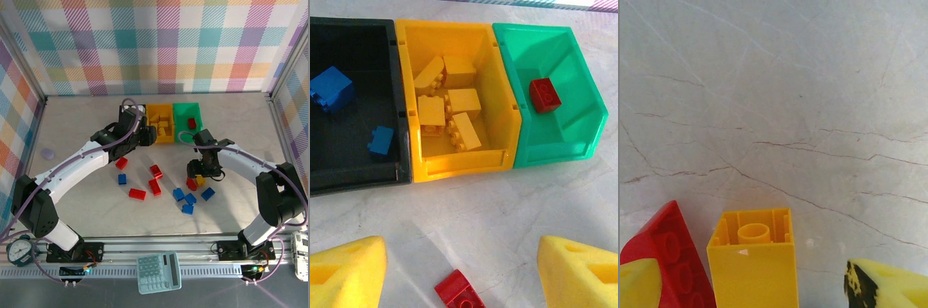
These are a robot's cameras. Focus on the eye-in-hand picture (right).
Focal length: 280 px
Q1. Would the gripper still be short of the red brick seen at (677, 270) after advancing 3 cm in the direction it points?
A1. nope

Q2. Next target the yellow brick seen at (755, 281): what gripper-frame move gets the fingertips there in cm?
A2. 0.1 right / 0.8 down / 0.4 forward

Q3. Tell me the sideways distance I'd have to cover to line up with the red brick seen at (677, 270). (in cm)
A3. 3.1 left

